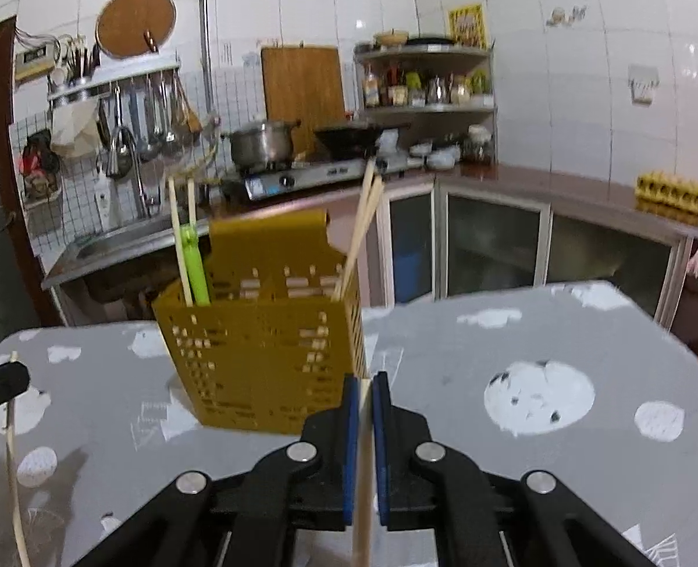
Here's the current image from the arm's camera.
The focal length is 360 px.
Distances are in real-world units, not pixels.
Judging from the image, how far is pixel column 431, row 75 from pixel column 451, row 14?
459 mm
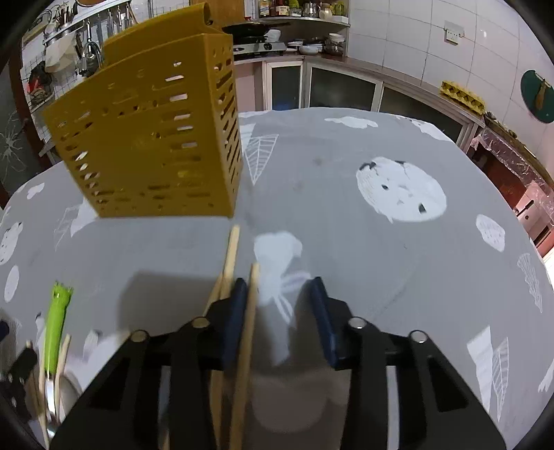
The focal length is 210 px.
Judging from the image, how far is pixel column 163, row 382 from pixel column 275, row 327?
75 mm
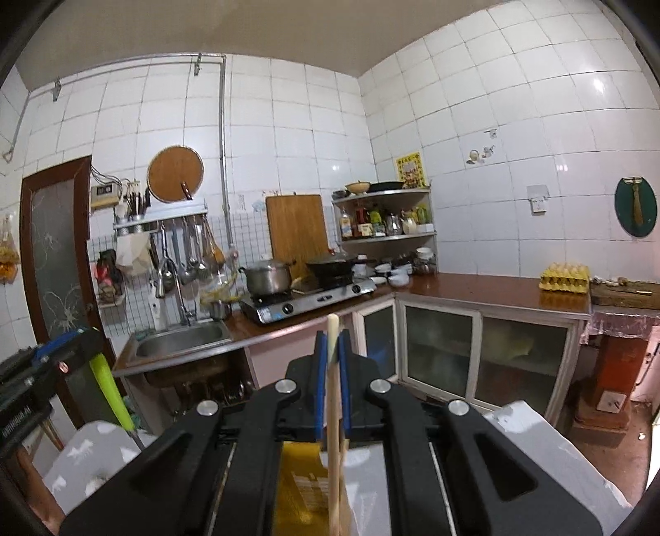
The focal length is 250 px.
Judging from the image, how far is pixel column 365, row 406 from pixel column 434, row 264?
1903 mm
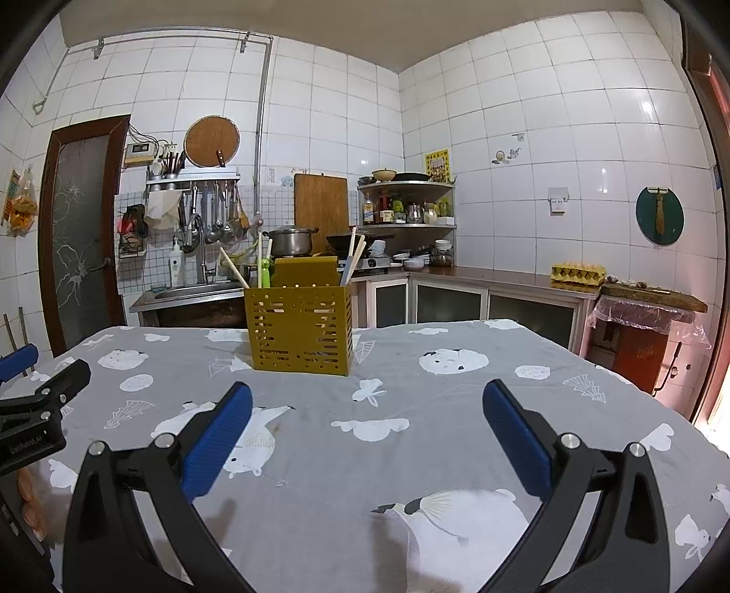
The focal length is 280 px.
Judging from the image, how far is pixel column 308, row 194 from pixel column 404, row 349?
1654 mm
